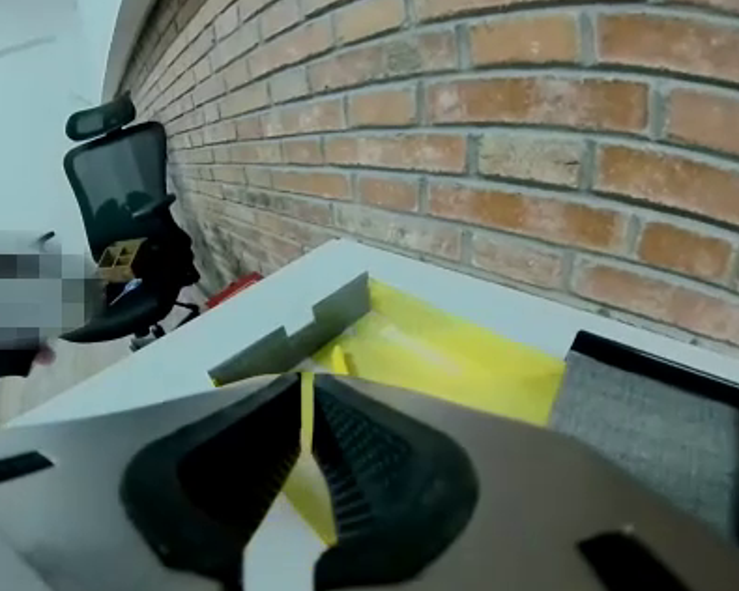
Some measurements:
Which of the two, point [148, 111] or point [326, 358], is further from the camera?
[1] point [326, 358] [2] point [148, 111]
2

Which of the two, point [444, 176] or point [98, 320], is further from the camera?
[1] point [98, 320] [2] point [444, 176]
1

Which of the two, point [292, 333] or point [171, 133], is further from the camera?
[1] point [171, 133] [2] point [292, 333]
1

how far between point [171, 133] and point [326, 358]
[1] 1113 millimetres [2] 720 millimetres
1

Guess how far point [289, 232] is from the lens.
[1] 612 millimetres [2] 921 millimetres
1

